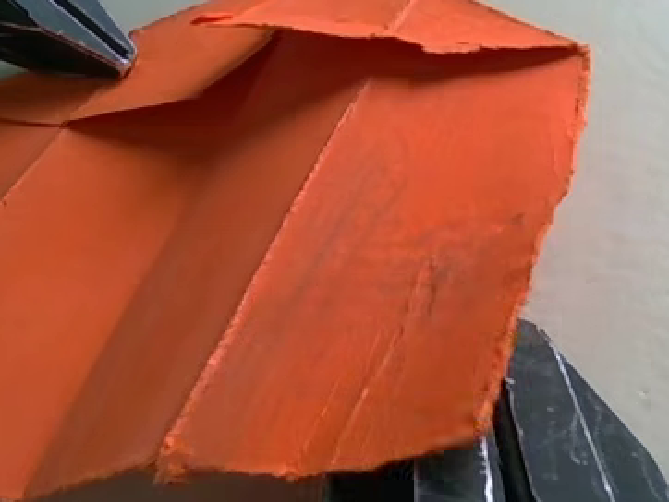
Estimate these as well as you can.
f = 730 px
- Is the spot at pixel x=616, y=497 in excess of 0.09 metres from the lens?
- No.
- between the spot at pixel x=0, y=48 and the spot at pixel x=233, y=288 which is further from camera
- The spot at pixel x=0, y=48 is farther.
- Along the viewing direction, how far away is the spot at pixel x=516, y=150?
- It's 0.10 metres away.
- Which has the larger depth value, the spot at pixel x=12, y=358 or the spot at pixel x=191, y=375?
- The spot at pixel x=12, y=358 sits farther back.
